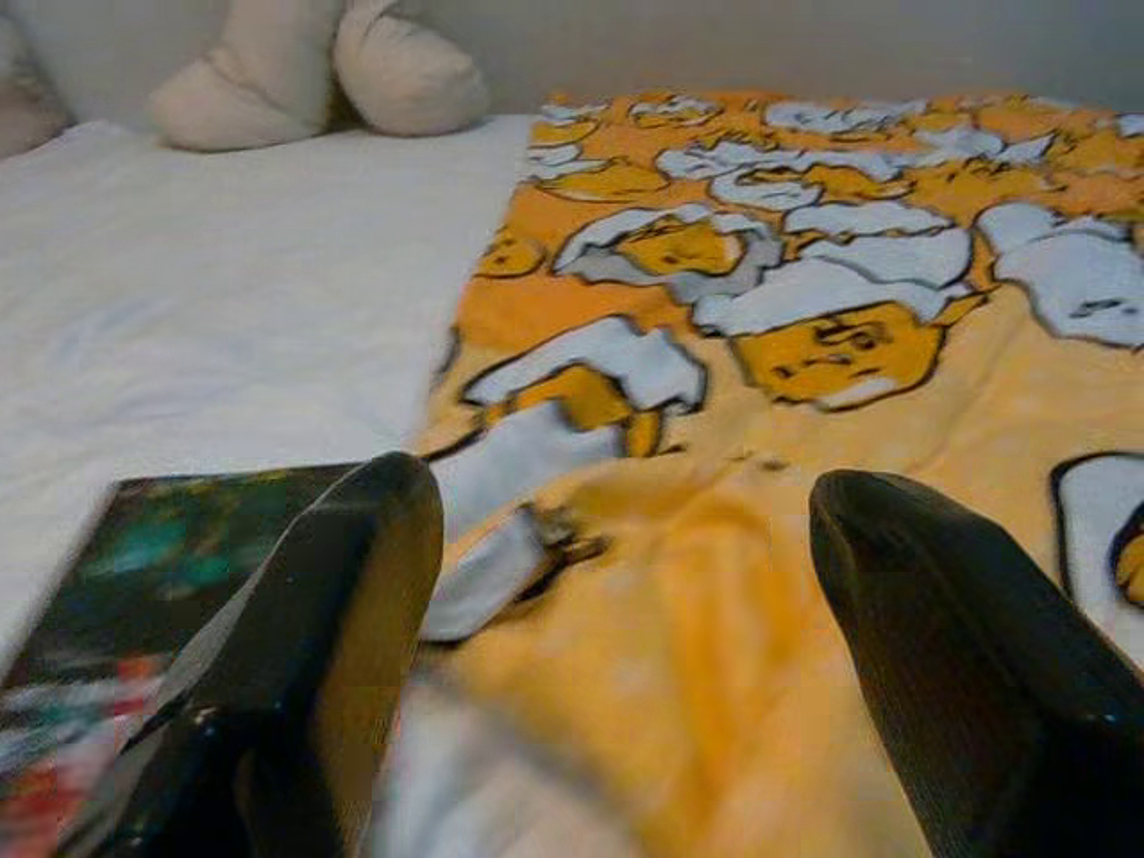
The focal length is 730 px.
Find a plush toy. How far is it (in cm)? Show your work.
Pixel: (263, 90)
Edges: (176, 75), (479, 75)
Apparent size = 479 - 176 = 303 px
Actual size ≈ 44.1 cm
Depth = focal length * actual size / apparent size = 730 * 44.1 / 303 = 106.2 cm
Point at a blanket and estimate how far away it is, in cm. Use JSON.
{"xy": [737, 295], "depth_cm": 49.2}
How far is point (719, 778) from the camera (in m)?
0.176
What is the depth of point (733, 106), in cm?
101.0
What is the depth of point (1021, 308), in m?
0.450
